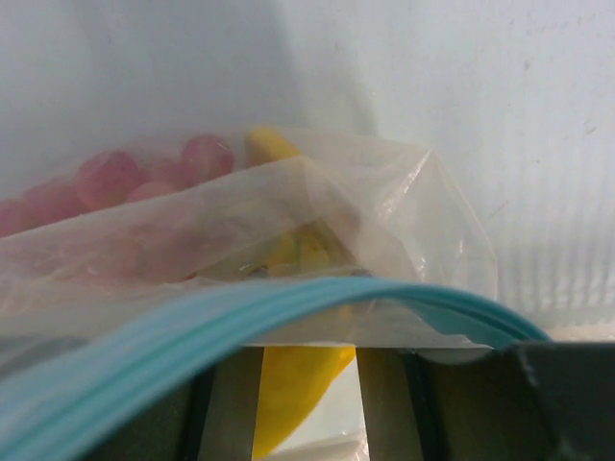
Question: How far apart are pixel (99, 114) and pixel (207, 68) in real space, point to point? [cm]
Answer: About 4.4 centimetres.

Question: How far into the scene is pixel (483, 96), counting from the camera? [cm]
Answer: About 15.5 centimetres from the camera.

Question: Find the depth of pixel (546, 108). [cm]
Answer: About 16.1 centimetres.

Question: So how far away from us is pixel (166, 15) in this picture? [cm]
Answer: Looks like 12.7 centimetres.

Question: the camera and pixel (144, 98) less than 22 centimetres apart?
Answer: Yes

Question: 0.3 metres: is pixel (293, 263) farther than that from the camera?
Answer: No

